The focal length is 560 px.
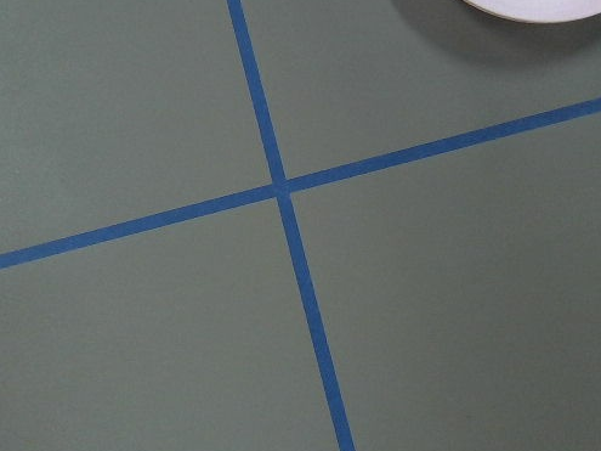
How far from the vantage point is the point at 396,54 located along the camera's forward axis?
15.97 inches

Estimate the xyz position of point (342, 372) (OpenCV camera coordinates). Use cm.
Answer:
(2.9, 10.0, 38.6)

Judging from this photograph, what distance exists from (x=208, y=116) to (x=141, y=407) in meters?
0.208

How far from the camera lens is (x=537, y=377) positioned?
0.376m

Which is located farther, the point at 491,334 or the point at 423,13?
the point at 423,13

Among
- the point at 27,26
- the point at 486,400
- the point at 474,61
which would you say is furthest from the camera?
the point at 27,26

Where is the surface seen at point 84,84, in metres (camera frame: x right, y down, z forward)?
(-0.159, -0.104, 0.420)

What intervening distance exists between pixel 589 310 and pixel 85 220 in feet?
1.171

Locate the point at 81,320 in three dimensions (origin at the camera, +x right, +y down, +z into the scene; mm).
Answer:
(-152, 66, 403)

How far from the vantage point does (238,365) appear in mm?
392

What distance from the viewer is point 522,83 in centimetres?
39.7

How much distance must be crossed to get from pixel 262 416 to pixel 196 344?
67 mm

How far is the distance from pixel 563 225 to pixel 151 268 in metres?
0.290

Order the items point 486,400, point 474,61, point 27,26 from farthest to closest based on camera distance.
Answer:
1. point 27,26
2. point 474,61
3. point 486,400

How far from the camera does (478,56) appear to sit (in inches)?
15.78

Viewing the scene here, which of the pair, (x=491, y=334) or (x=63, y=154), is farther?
(x=63, y=154)

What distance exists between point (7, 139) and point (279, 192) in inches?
8.00

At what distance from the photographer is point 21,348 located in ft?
1.326

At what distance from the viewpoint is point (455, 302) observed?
1.263ft

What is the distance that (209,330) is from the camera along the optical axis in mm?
396

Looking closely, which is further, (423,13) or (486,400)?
(423,13)

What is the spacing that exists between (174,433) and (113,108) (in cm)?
23.3

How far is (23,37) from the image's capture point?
1.404ft
